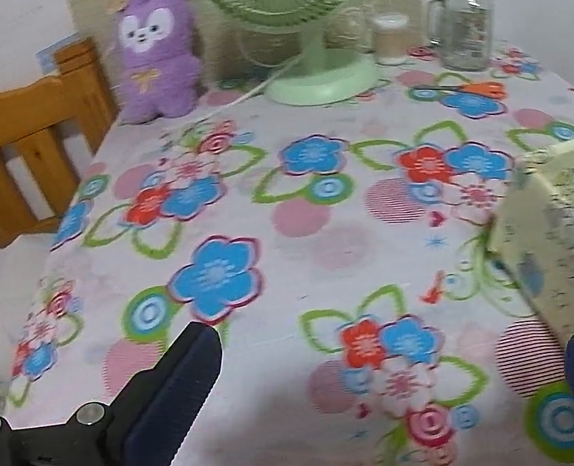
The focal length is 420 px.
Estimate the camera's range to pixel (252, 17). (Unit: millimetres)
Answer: ~443 millimetres
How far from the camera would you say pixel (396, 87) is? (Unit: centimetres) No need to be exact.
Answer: ~53 centimetres
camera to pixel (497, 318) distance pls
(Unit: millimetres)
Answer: ~257 millimetres
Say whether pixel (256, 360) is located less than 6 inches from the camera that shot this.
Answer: no
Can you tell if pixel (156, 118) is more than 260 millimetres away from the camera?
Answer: yes
